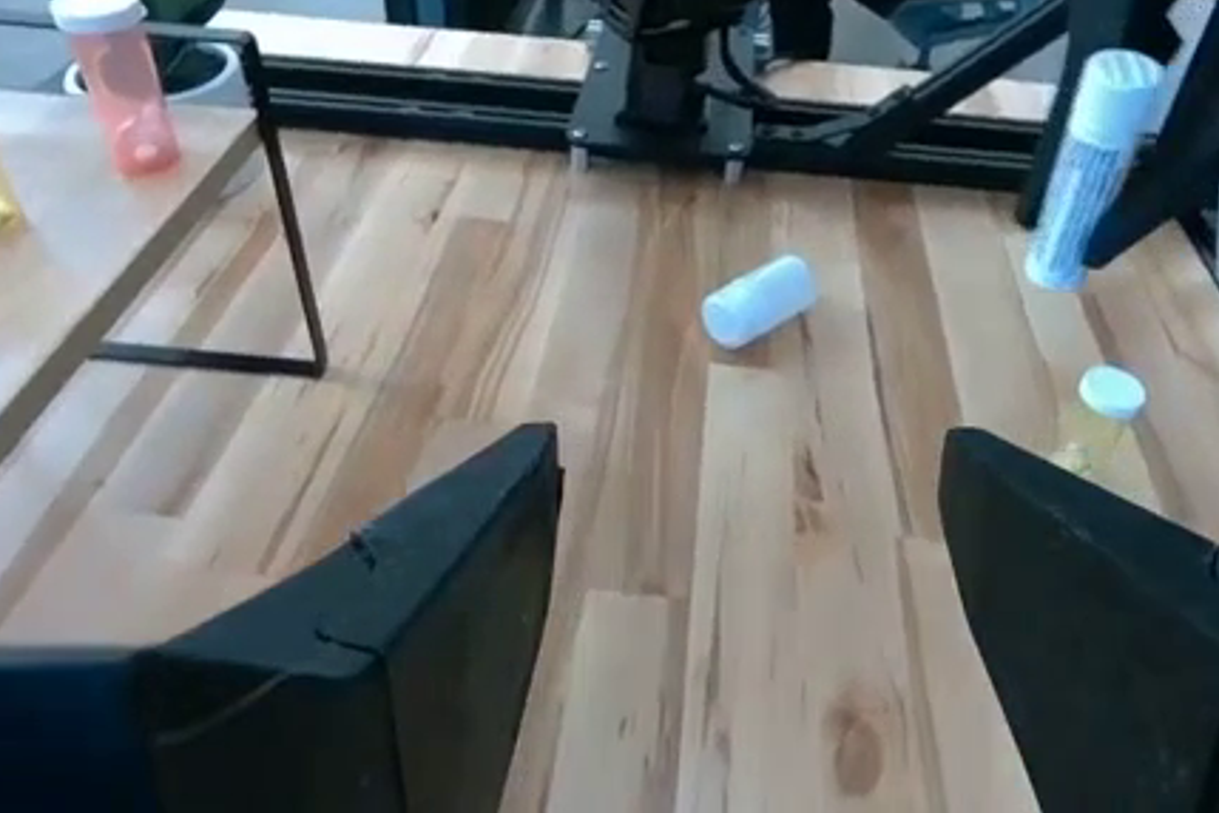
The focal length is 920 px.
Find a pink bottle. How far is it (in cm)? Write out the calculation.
Position in the image: (95, 9)
Opposite edges: (90, 89), (154, 68)
Size in pixels = sqrt((154 - 90)^2 + (89 - 68)^2) = 67 px
Real size: about 2.3 cm
Distance = focal length * real size / size in pixels = 920 * 2.3 / 67 = 31.6 cm
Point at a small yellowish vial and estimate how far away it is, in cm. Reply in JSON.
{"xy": [1112, 393], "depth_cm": 40.9}
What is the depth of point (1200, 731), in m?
0.064
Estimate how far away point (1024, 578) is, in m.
0.087
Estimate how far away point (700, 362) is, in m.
0.498
